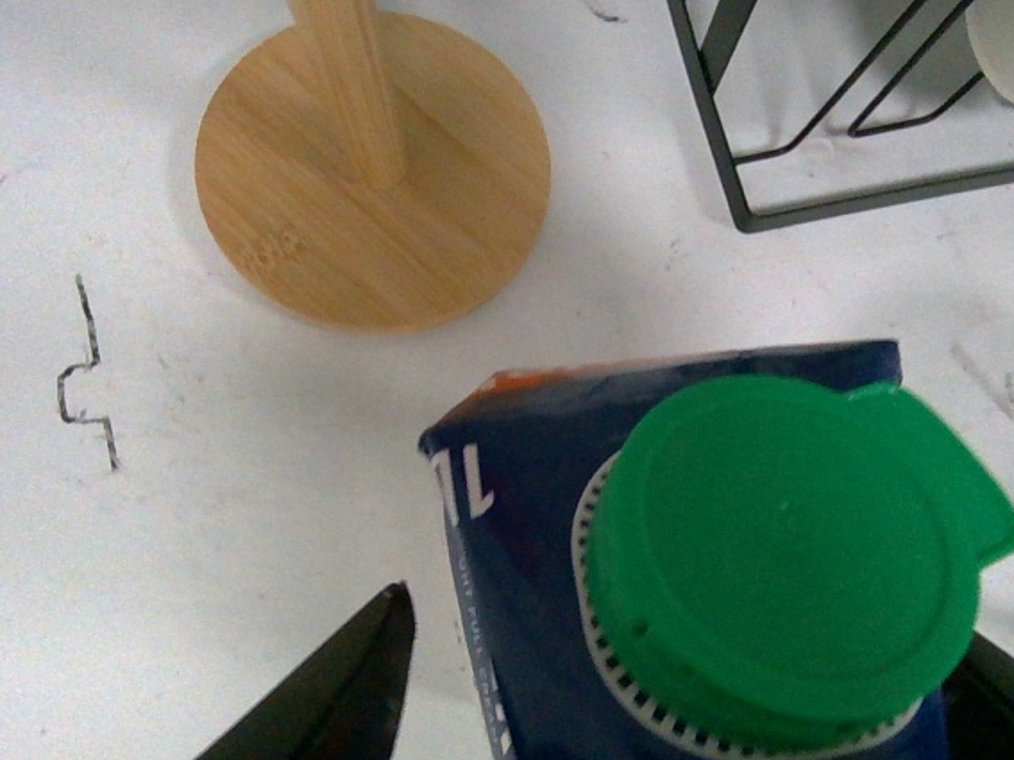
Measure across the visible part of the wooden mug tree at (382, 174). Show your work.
Physical size ≈ 12.4 cm
Endpoints: (206, 111), (538, 230)
Apparent size = √((538 − 206)² + (230 − 111)²) = 353 px
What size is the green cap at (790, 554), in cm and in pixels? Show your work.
Physical size ≈ 3.2 cm
Endpoints: (615, 465), (967, 644)
Apparent size = √((967 − 615)² + (644 − 465)²) = 395 px
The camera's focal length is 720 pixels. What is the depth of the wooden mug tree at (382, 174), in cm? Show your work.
Depth = focal length × physical size / apparent size = 720 × 12.4 / 353 = 25.3 cm
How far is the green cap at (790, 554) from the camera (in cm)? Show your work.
Depth = focal length × physical size / apparent size = 720 × 3.2 / 395 = 5.8 cm
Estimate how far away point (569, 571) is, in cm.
6.7
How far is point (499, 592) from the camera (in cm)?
6.8
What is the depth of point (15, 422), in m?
0.24
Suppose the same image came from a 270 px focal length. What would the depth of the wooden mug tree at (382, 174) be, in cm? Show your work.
Depth = focal length × physical size / apparent size = 270 × 12.4 / 353 = 9.5 cm
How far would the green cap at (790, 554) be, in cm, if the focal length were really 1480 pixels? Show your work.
Depth = focal length × physical size / apparent size = 1480 × 3.2 / 395 = 12.0 cm
